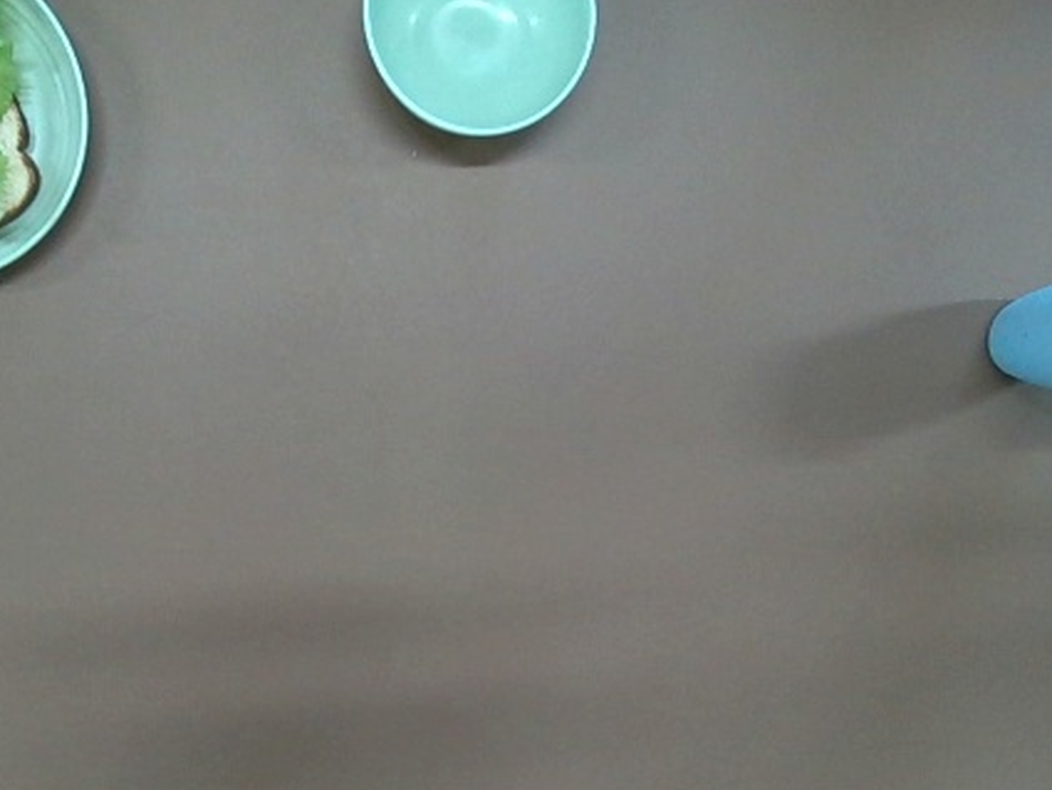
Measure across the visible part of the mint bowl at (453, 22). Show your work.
Physical size ≈ 13.5 cm
Edges: (365, 22), (595, 22)
Size in pixels = 595 − 365 = 230 px
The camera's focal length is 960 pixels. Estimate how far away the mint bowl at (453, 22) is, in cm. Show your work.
Distance from the camera = focal length × physical size ÷ size in pixels = 960 × 13.5 ÷ 230 = 56.3 cm
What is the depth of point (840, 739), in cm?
68.9
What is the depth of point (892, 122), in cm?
62.7
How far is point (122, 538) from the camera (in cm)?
62.8
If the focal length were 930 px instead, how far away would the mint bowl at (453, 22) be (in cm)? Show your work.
Distance from the camera = focal length × physical size ÷ size in pixels = 930 × 13.5 ÷ 230 = 54.6 cm
